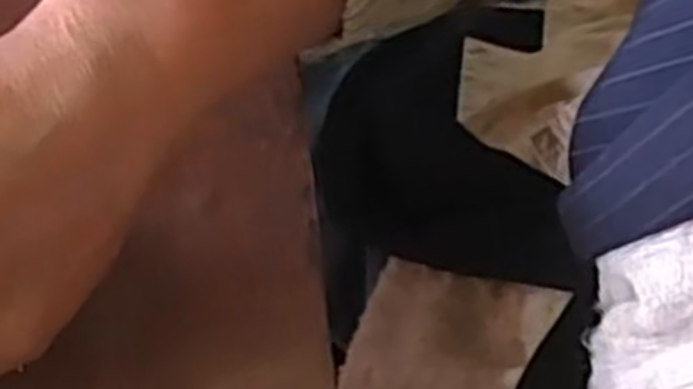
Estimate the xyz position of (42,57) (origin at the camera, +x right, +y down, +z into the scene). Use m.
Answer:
(-0.078, -0.036, 0.252)

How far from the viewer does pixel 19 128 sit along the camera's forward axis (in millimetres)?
237

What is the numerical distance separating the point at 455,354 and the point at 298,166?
0.343 feet

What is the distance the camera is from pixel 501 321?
408 millimetres

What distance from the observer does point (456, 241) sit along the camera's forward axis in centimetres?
43.5

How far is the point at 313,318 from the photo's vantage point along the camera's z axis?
1.088 ft

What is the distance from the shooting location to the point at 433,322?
1.416 ft

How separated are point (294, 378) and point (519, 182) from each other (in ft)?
0.507

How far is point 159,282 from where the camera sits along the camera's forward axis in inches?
13.27

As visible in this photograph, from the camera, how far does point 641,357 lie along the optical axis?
0.933 ft

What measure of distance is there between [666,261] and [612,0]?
0.322 metres

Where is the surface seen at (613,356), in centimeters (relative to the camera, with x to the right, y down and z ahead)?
(7.3, 4.5, 29.2)

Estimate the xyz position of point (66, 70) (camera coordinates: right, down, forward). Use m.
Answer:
(-0.071, -0.032, 0.249)

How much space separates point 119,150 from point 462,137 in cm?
24.4

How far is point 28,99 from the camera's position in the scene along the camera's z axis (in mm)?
244

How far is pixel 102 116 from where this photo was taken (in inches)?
9.93
